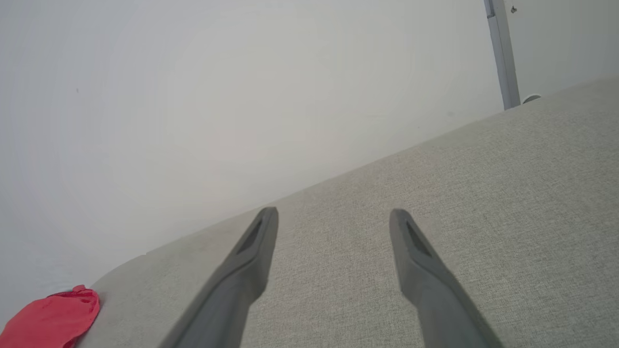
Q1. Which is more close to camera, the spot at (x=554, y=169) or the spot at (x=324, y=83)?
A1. The spot at (x=554, y=169) is the nearer one.

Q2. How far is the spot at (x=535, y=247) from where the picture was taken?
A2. The depth is 19.6 centimeters.

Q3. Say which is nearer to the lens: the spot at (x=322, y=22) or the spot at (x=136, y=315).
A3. The nearer one is the spot at (x=136, y=315).

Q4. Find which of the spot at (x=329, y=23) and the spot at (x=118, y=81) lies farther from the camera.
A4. The spot at (x=118, y=81) is the more distant one.

